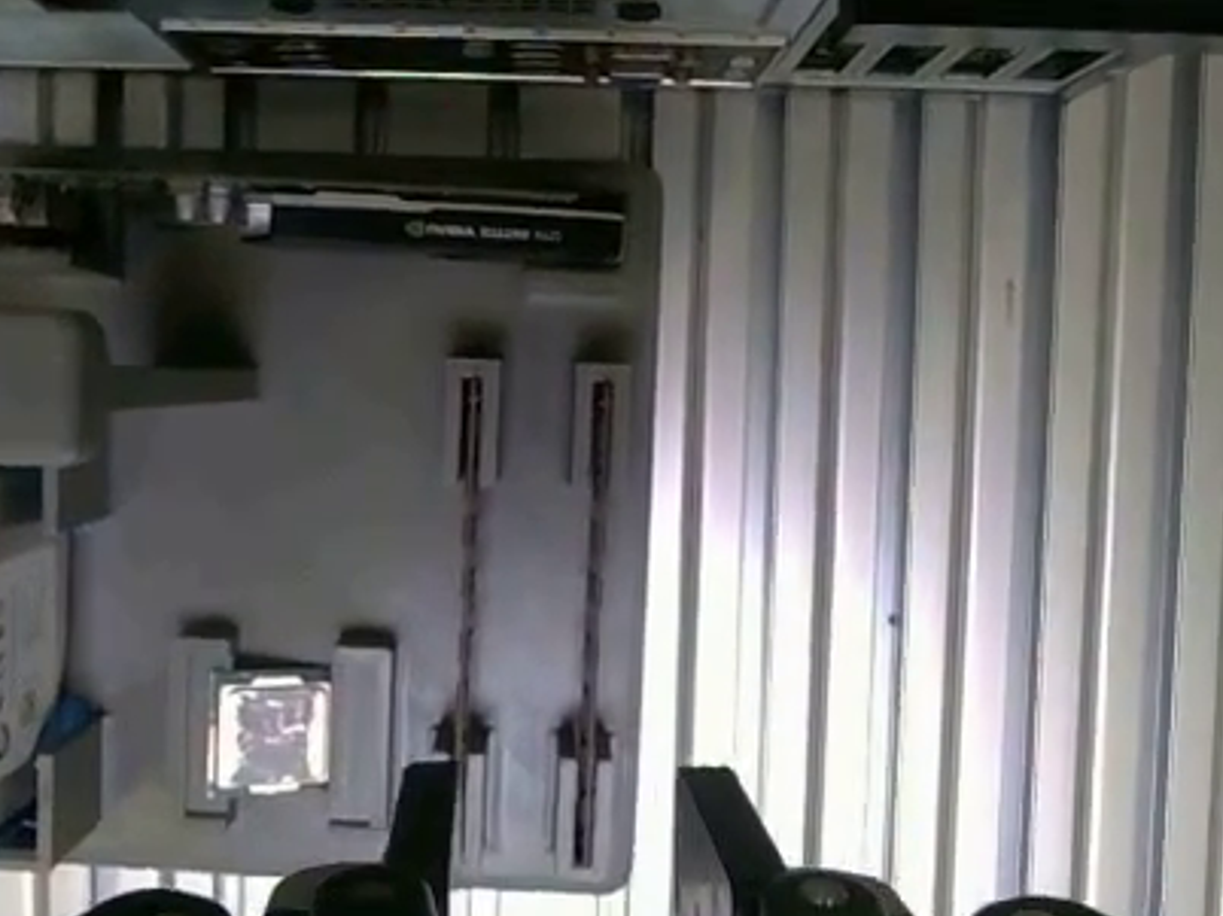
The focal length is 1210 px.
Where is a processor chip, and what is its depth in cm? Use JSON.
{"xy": [266, 737], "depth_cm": 35.0}
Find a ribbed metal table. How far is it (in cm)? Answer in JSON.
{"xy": [978, 448], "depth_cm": 35.3}
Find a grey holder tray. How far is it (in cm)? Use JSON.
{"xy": [308, 506], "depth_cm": 35.4}
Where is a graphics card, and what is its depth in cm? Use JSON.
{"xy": [272, 205], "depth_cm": 27.8}
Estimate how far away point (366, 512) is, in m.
0.353
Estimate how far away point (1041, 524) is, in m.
0.353
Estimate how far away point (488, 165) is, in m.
0.350
